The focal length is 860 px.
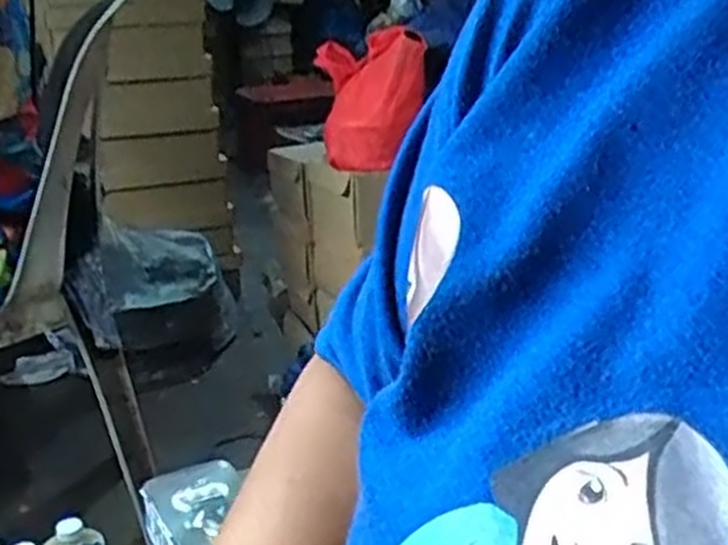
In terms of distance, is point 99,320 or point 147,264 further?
point 147,264

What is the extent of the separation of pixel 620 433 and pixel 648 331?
22 mm

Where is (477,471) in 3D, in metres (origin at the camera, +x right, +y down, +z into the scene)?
(0.024, 0.042, 0.185)

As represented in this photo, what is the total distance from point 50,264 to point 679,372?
0.955 meters

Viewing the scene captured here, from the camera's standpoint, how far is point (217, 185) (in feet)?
6.658

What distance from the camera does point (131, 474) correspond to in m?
1.195

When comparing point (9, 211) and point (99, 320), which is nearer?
point (9, 211)

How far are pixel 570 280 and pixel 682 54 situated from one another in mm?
54

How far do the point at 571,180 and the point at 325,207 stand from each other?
111.5cm

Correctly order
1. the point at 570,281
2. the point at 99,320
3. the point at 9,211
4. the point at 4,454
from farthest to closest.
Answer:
1. the point at 4,454
2. the point at 99,320
3. the point at 9,211
4. the point at 570,281

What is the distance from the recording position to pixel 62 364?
1660 millimetres

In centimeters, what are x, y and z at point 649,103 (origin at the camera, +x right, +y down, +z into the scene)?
(6.2, -3.7, 19.1)

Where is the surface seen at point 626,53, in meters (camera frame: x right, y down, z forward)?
(0.060, -0.050, 0.200)

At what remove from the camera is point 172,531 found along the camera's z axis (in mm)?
874

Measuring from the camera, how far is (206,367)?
5.773ft

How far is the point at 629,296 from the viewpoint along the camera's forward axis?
0.610 feet

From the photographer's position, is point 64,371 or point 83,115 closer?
point 83,115

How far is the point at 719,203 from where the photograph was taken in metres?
0.176

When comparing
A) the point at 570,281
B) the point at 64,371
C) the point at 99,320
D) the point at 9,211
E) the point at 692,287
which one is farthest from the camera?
the point at 64,371

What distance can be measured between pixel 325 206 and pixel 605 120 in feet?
3.663

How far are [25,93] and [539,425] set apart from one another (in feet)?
3.174

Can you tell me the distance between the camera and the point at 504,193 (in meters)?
0.211

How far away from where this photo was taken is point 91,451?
1.636 m
